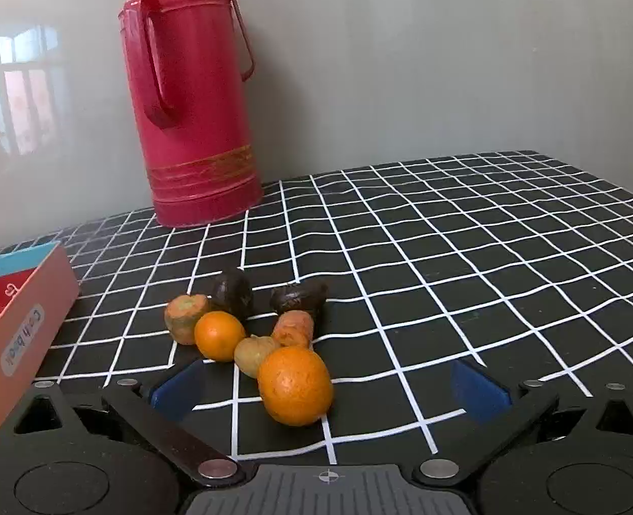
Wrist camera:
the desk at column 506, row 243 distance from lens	31 centimetres
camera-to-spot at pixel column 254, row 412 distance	18 centimetres
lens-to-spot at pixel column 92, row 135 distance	49 centimetres
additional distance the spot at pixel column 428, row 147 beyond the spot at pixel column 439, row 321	35 centimetres
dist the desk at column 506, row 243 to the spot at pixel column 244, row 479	32 centimetres
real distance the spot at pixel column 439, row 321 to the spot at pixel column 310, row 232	18 centimetres
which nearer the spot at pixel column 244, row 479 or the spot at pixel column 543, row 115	The spot at pixel column 244, row 479
